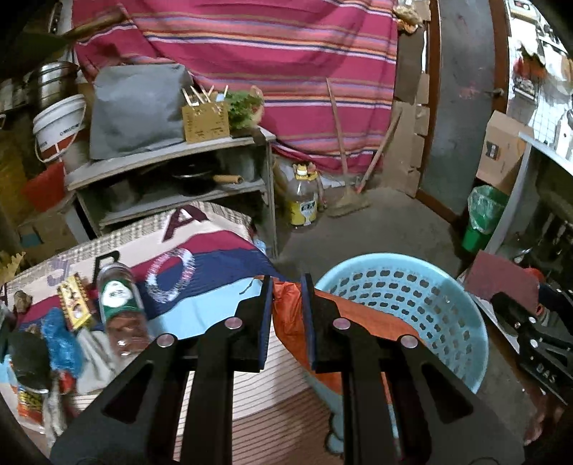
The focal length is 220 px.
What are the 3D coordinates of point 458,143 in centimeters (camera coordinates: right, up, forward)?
(108.4, 53.5, 100.5)

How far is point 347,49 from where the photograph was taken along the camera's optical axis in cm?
94.5

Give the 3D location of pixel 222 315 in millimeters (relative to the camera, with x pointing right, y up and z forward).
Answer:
(-70, -96, 224)

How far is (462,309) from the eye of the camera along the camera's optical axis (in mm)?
226

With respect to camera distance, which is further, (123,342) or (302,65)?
(302,65)

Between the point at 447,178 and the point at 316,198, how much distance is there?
37.16 inches

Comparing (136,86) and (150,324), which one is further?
(136,86)

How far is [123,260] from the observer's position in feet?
0.983

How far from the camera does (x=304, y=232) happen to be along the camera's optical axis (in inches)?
45.54

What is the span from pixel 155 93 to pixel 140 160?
0.234 metres

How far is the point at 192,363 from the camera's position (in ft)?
0.199

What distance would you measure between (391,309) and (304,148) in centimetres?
106.4

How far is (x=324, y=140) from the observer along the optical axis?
122.7cm

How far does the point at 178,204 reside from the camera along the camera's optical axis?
73.3cm

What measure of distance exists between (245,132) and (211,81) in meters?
0.413

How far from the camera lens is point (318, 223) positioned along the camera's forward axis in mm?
1216

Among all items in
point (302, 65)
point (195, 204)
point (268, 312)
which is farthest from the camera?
point (302, 65)
